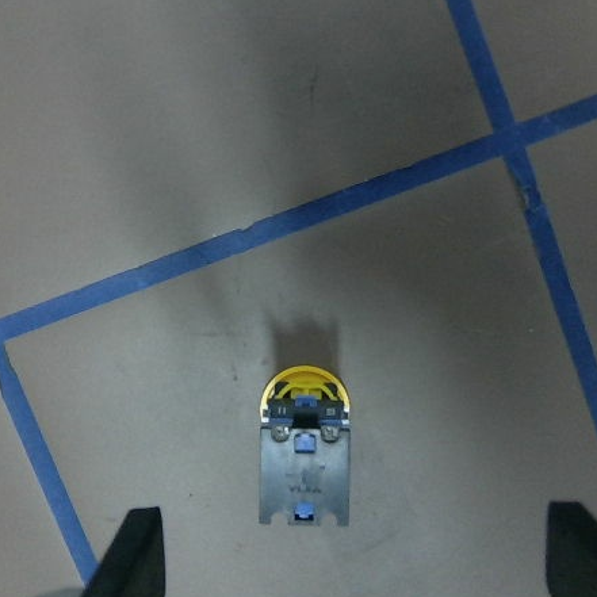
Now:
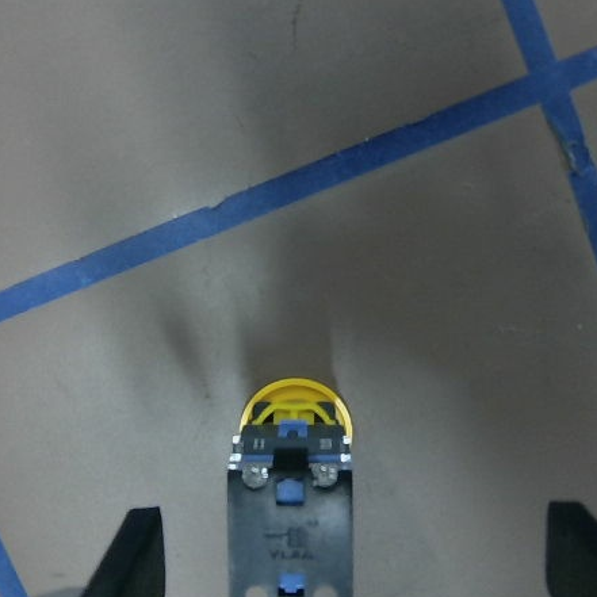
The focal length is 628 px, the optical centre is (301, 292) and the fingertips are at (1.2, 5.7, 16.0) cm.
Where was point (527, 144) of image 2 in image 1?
[492, 187]
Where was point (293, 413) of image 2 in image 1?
[305, 391]
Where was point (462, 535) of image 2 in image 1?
[435, 493]
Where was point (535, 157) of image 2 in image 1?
[498, 197]
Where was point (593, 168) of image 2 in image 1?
[543, 207]
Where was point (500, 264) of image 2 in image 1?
[469, 280]
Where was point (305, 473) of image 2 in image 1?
[316, 430]
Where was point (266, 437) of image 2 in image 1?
[286, 406]
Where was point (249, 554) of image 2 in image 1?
[274, 488]
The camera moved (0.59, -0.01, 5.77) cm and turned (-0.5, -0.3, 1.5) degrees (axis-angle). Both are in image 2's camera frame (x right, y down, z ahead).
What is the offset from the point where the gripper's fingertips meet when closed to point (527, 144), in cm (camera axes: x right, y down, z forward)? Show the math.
Same point in image 1: (492, 187)
Lens distortion: small
With the camera's turn undone = (492, 187) rotated by (0.5, 0.3, -1.5) degrees = (493, 176)
Parallax in x = 493 - 527 = -34 px
Pixels from centre = 493 - 301 = 192 px
Depth = (focal length · move right - pixels from centre · move ahead) / parallax = (628 · 0.59 - 192 · 5.77) / (-34) = (370.52 - 1107.84) / (-34) = -737.32 / (-34) = 21.7 cm
Right of the camera = (x - centre x) · depth / focal length = (527 - 301) · 21.7 / 628 = 7.8 cm
Down from the camera = (y - centre y) · depth / focal length = (144 - 292) · 21.7 / 628 = -5.1 cm
Offset = (right, down, depth) - fingertips = (7.8, -5.1, 21.7) - (1.2, 5.7, 16.0) = (6.6, -10.8, 5.7) cm
Would the fingertips close on that exact spot? no
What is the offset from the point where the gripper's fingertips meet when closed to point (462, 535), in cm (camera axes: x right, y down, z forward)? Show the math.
Same point in image 1: (435, 493)
Lens distortion: small
With the camera's turn undone = (435, 493) rotated by (0.5, 0.3, -1.5) degrees = (443, 484)
Parallax in y = 484 - 535 = -51 px
Pixels from centre = 484 - 292 = 192 px
Depth = (focal length · move down - pixels from centre · move ahead) / parallax = (628 · (-0.01) - 192 · 5.77) / (-51) = (-6.28 - 1107.84) / (-51) = -1114.12 / (-51) = 21.8 cm
Right of the camera = (x - centre x) · depth / focal length = (462 - 301) · 21.8 / 628 = 5.6 cm
Down from the camera = (y - centre y) · depth / focal length = (535 - 292) · 21.8 / 628 = 8.4 cm
Offset = (right, down, depth) - fingertips = (5.6, 8.4, 21.8) - (1.2, 5.7, 16.0) = (4.4, 2.7, 5.8) cm
Would the fingertips close on that exact spot? no
